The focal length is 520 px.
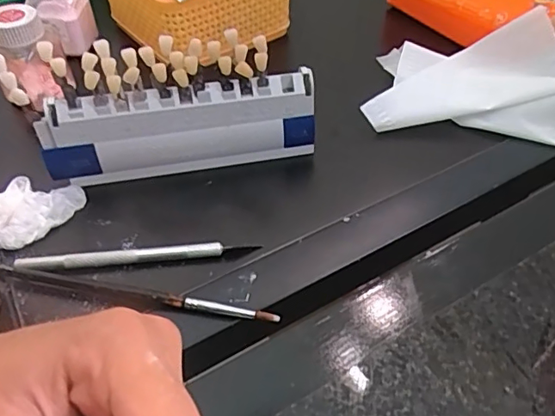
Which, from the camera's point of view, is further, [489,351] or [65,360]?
[489,351]

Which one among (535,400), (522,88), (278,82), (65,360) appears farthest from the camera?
(522,88)

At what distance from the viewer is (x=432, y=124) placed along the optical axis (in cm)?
39.7

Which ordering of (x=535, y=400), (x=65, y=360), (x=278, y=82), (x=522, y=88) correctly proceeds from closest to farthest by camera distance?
1. (x=65, y=360)
2. (x=535, y=400)
3. (x=278, y=82)
4. (x=522, y=88)

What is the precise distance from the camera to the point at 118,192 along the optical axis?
0.363 m

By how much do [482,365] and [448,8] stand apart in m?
0.397

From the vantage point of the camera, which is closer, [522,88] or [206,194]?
[206,194]

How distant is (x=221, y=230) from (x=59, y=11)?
0.917ft

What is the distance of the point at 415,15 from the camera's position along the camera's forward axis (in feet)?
1.763

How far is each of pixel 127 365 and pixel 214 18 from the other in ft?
1.231

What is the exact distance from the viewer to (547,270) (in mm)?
216

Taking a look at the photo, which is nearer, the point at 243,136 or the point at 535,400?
the point at 535,400

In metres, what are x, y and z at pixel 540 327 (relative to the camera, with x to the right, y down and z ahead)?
(0.105, 0.047, 0.199)

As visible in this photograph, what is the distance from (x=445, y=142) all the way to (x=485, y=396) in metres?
0.255

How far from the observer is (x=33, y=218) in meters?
0.331

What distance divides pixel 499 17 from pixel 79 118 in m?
0.350

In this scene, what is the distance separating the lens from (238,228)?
13.11 inches

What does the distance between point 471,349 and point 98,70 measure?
0.864 ft

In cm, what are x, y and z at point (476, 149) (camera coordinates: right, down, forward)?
(15.5, -4.5, 39.4)

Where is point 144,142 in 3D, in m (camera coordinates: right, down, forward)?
(-0.088, -0.044, 0.354)

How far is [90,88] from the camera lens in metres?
0.324

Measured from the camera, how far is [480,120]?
39.4 cm

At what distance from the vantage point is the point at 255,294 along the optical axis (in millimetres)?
293
